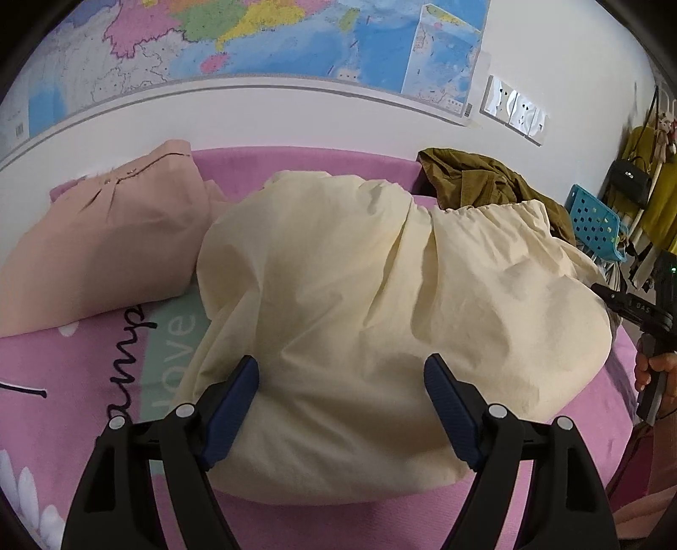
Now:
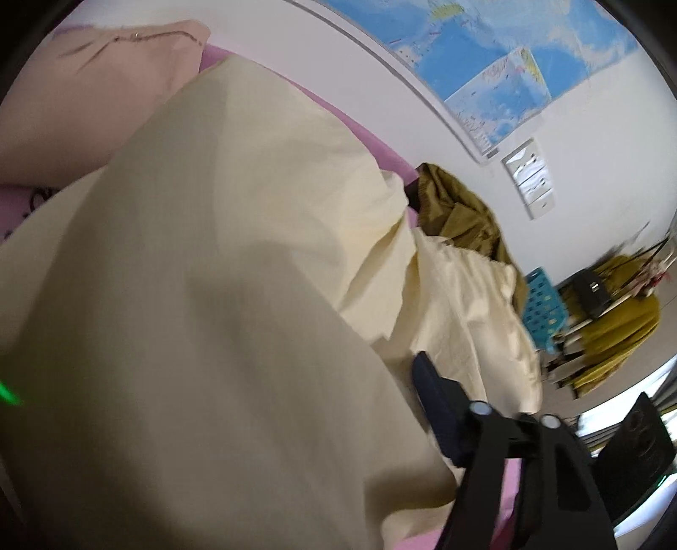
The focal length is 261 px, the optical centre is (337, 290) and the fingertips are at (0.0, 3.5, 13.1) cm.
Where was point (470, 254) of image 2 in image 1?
[490, 208]
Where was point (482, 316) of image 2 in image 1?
[525, 255]
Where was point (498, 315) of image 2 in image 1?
[540, 249]
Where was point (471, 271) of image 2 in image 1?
[498, 221]
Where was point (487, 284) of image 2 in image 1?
[517, 225]
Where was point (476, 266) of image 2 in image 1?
[500, 215]
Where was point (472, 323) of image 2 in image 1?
[519, 265]
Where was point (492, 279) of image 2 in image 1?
[521, 219]
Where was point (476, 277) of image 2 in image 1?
[504, 225]
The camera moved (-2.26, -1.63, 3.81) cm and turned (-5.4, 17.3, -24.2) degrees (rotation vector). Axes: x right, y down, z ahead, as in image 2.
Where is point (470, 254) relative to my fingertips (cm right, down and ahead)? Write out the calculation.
Same point in image 1: (490, 208)
Lens distortion: too large to triangulate
Estimated depth ≈ 28.4 cm
Right of the camera ≈ 16.0 cm
Down from the camera ≈ -4.3 cm
Offset = (right, down, depth) - fingertips = (16.0, -4.3, 28.4) - (0.0, 3.5, 13.1) = (16.0, -7.8, 15.3) cm
Between the fingers? no
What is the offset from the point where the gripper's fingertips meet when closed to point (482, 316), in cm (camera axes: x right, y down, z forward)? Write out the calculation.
Same point in image 1: (525, 255)
Lens distortion: too large to triangulate
Estimated depth ≈ 25.3 cm
Right of the camera ≈ 15.9 cm
Down from the camera ≈ 2.8 cm
Offset = (right, down, depth) - fingertips = (15.9, 2.8, 25.3) - (0.0, 3.5, 13.1) = (15.9, -0.7, 12.2) cm
Between the fingers? no
